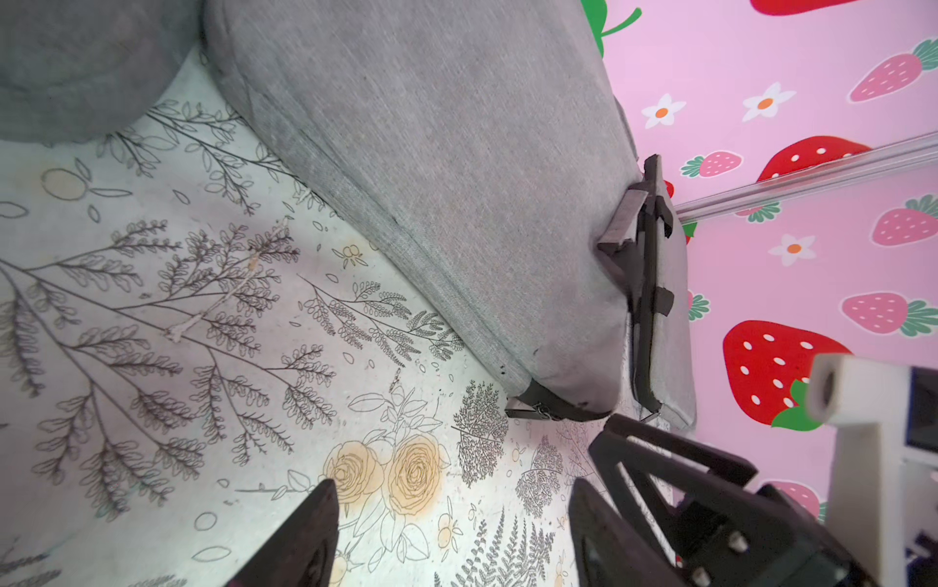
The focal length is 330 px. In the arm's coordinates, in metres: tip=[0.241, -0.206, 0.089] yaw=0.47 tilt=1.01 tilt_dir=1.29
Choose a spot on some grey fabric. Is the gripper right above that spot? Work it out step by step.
Grey fabric: pixel (441, 113)
Going straight down, the gripper lands at: (331, 449)
Offset right in the image ≈ 0.029 m
Offset up in the image ≈ 0.157 m
Image right, in the arm's axes = (cos(yaw), sin(yaw)) = (cos(0.47), sin(0.47)) = (0.892, 0.453)
Image up, in the arm's axes = (-sin(yaw), cos(yaw)) = (-0.453, 0.892)
Move = offset right * image right + offset up * image up = 0.029 * (0.892, 0.453) + 0.157 * (-0.453, 0.892) = (-0.045, 0.153) m
Goal = tip + move = (0.241, -0.206) + (-0.045, 0.153) = (0.196, -0.053) m
Length of the move = sqrt((-0.045)^2 + 0.153^2) = 0.159 m
Lined up (within 0.02 m)? 0.159 >= 0.02, so no
